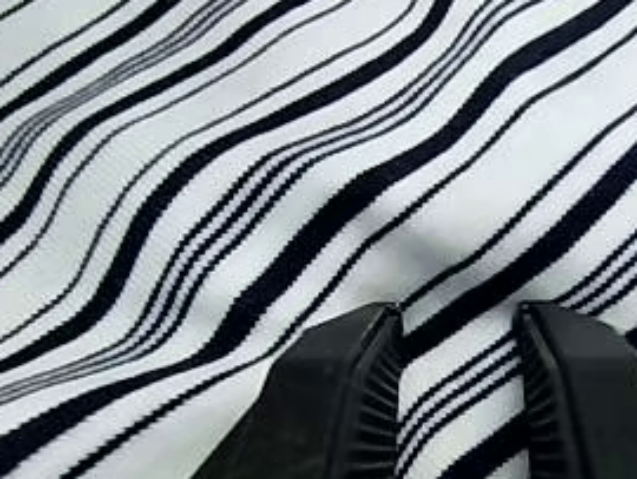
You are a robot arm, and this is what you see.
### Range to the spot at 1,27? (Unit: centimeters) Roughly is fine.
approximately 15 cm

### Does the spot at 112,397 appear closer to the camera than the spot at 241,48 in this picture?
yep

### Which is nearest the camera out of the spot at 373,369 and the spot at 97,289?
the spot at 373,369

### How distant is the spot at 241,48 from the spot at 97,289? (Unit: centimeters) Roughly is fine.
approximately 5 cm

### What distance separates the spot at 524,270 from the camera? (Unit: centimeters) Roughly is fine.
approximately 10 cm

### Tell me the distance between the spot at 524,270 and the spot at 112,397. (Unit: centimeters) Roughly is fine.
approximately 6 cm

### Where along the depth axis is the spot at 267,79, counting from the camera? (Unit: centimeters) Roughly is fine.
approximately 13 cm

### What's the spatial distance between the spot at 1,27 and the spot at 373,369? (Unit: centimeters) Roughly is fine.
approximately 11 cm

